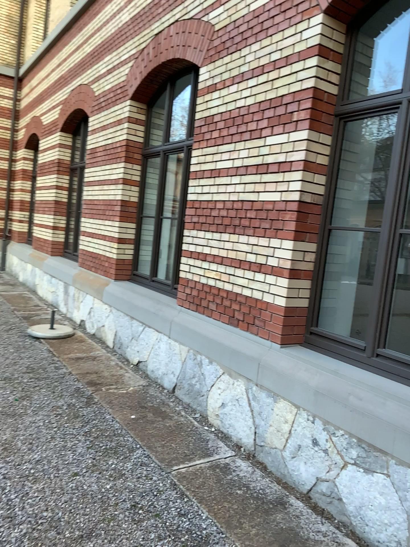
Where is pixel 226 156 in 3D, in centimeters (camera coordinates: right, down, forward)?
(19, -98, 396)

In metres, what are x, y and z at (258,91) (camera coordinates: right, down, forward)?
(0.44, -1.41, 3.64)

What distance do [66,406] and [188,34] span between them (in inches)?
150

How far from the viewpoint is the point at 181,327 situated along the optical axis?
4.28 metres

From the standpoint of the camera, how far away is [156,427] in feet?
11.8

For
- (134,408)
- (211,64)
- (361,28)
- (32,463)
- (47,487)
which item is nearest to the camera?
(47,487)

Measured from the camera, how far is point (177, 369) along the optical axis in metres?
4.33

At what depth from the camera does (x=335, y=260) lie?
3.54 metres

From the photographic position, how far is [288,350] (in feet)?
10.8

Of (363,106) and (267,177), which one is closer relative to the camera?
(363,106)

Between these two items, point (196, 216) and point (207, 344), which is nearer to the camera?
point (207, 344)

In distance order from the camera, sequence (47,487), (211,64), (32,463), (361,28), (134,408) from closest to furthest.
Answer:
1. (47,487)
2. (32,463)
3. (361,28)
4. (134,408)
5. (211,64)

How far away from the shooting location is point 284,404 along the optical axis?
311 cm

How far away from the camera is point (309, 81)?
10.5 ft

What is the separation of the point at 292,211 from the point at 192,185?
1.39 m

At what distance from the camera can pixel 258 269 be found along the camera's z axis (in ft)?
11.7

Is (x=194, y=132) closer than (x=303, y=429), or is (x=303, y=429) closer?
(x=303, y=429)

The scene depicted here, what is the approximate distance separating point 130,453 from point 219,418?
0.83 meters

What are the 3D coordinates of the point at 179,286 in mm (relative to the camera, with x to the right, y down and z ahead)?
(-246, 186, 4484)

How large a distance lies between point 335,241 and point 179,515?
7.22 feet

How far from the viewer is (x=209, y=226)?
4141mm

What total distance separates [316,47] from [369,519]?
3002 mm

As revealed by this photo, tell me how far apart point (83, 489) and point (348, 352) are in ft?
6.21
